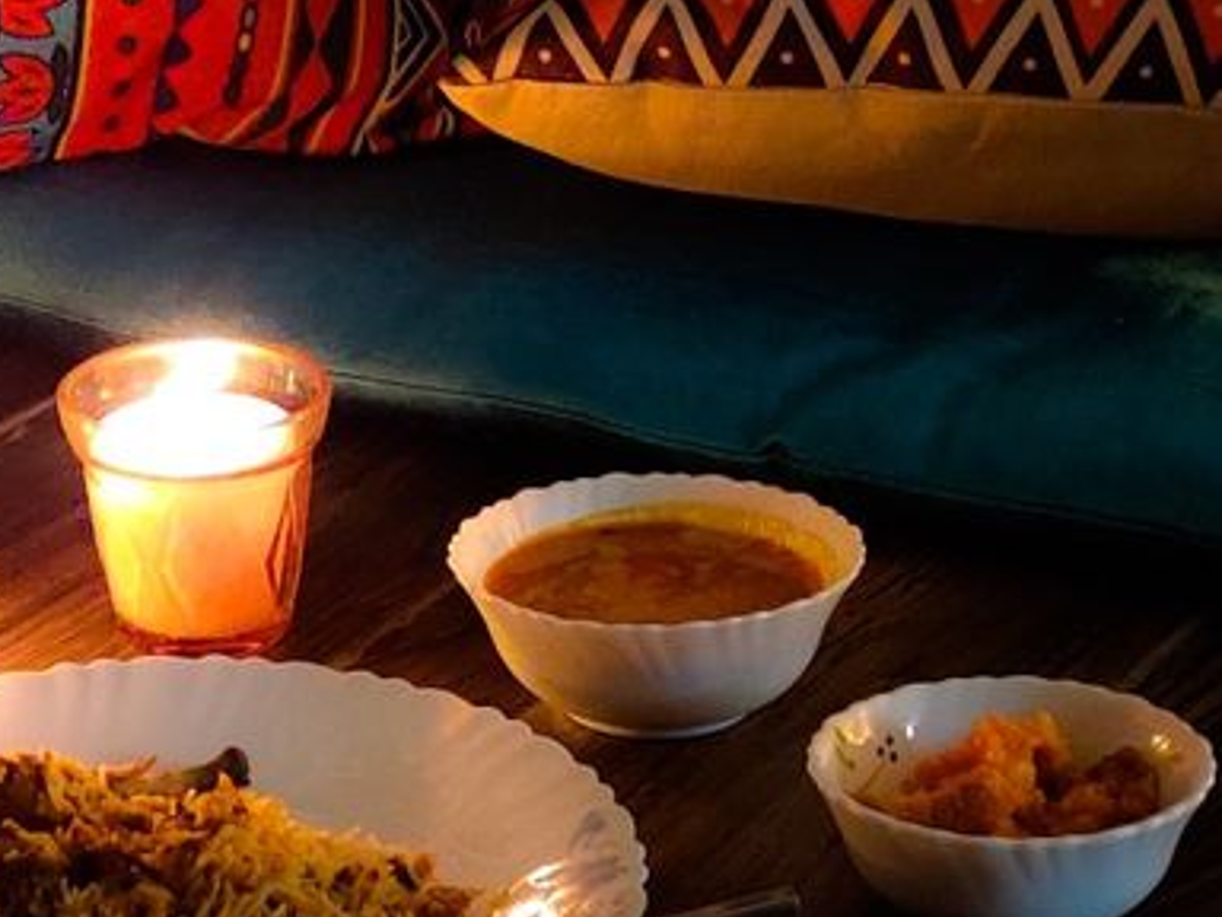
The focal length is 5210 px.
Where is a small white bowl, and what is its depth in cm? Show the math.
Position in the image: (657, 654)
Edges: (475, 603), (832, 609)
Apparent size = sqrt((832 - 475)^2 + (609 - 603)^2) = 357 px
True size: about 10.7 cm
Distance = focal length * true size / apparent size = 5210 * 10.7 / 357 = 156.2 cm
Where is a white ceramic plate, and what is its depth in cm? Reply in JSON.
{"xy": [303, 733], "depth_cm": 152.5}
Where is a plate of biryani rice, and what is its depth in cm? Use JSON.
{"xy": [141, 896], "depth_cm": 139.6}
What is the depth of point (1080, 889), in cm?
143.1
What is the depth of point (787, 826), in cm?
151.6
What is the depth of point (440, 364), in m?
1.842
